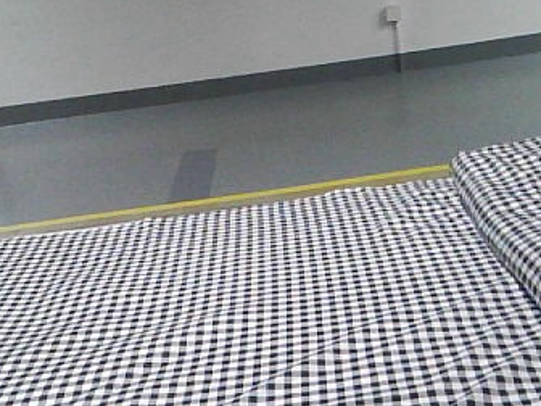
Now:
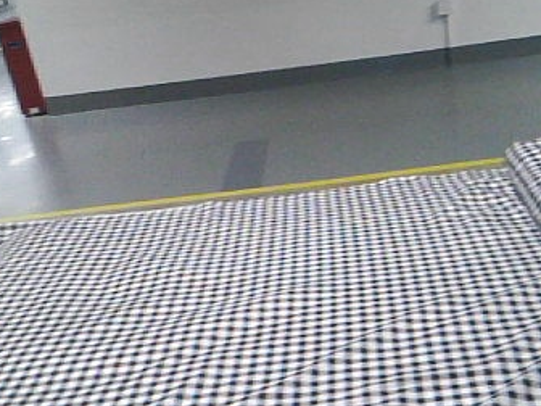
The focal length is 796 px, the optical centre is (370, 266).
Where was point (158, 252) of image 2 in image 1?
[93, 272]
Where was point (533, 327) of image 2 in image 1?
[479, 344]
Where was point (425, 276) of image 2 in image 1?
[370, 292]
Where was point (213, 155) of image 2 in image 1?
[160, 166]
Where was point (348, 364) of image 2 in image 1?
[289, 389]
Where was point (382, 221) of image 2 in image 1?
[327, 235]
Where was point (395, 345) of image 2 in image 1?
[337, 366]
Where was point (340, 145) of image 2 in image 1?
[290, 154]
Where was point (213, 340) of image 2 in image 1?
[148, 366]
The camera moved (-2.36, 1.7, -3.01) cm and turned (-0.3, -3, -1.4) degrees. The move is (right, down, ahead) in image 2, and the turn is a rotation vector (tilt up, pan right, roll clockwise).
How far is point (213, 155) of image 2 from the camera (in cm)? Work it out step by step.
Same point in image 1: (160, 166)
Lens distortion: small
Without the rotation = (160, 166) rotated by (0.3, 3, 1.4) degrees = (206, 158)
Parallax in x = 206 - 213 = -7 px, too small to triangulate
Depth by eye ~ 368.9 cm
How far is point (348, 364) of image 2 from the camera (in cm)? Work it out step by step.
Same point in image 1: (289, 389)
Lens distortion: small
Without the rotation = (289, 389) rotated by (0.3, 3, 1.4) degrees = (328, 383)
Parallax in x = 328 - 348 = -20 px
Pixels from centre = 328 - 370 = -42 px
Depth = (focal length * move right - pixels from centre * move ahead) / parallax = (796 * (-2.36) - (-42) * (-3.01)) / (-20) = (-1878.56 - 126.42) / (-20) = -2004.98 / (-20) = 100.2 cm
